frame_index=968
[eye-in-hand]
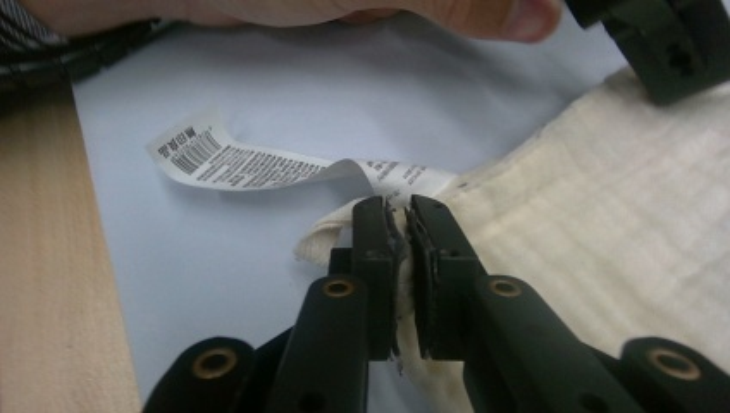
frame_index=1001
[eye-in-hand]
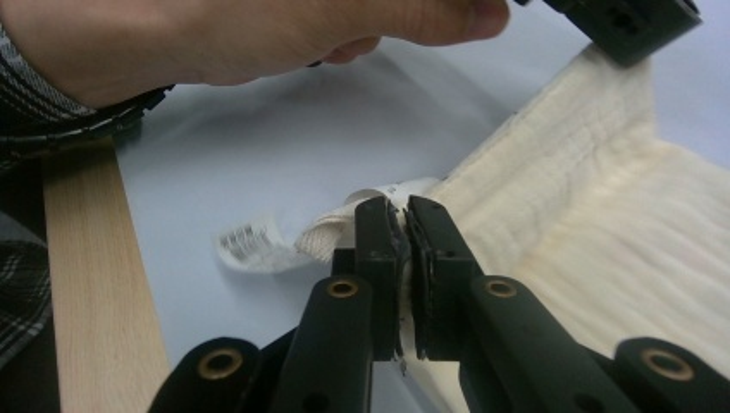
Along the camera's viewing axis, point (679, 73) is 7.4 inches out.
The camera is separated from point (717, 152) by 6.4 inches.
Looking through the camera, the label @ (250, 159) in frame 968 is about 5.3 inches away.
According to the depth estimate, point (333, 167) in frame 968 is 4.3 inches from the camera.
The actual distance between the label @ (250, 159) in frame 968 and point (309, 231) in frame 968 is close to 2.0 inches.
